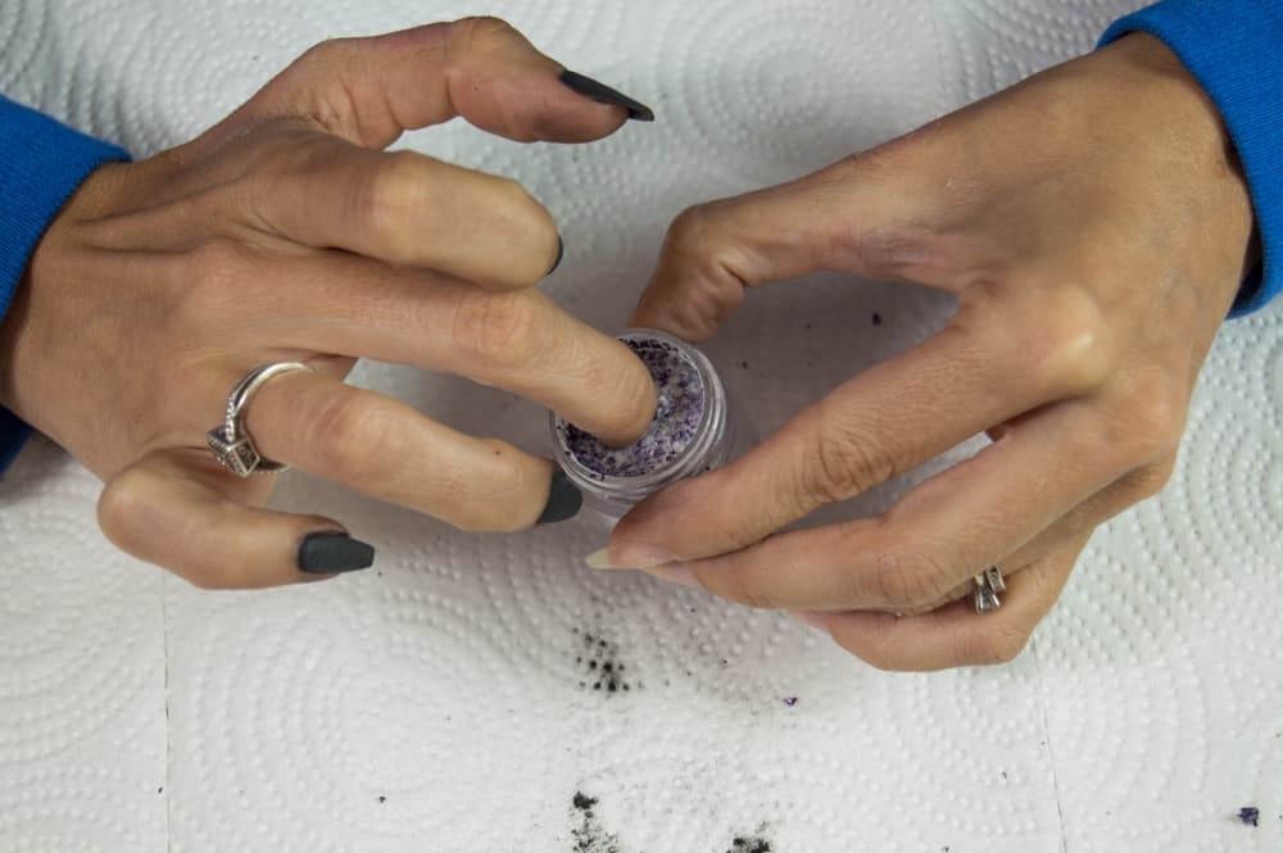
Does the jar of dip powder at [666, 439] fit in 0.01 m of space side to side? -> nope
